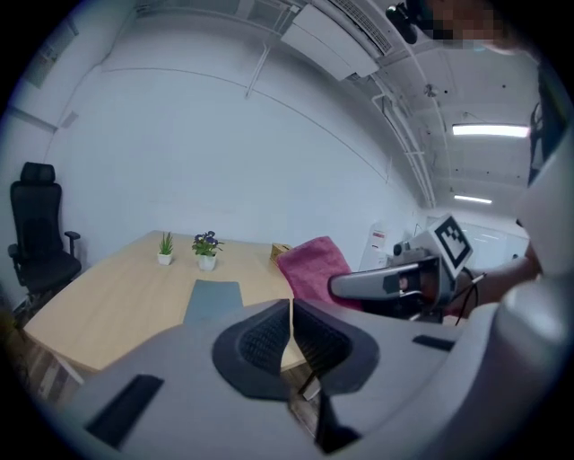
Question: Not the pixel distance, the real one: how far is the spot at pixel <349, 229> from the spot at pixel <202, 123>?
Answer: Approx. 2.0 m

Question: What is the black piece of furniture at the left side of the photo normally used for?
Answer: It is an office chair, which is normally used for sitting, often while working at a desk.

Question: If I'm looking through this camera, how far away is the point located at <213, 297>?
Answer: Approx. 0.3 m

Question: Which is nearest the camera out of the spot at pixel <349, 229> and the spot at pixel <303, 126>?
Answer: The spot at pixel <303, 126>

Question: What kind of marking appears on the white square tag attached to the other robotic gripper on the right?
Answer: The tag bears a black-and-white, blocky square pattern resembling a fiducial marker.

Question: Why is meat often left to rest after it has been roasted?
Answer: Resting allows the juices to redistribute within the meat, so that fewer are lost when it is carved.

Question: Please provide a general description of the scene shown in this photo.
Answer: The photo shows a bright room with white walls, in which a light wooden table holds two small potted plants and a flat grey-blue item. A black office chair stands to the left, while a gripper on the right is next to a pinkish-red cloth. The dark jaws of another gripper are visible in the foreground.

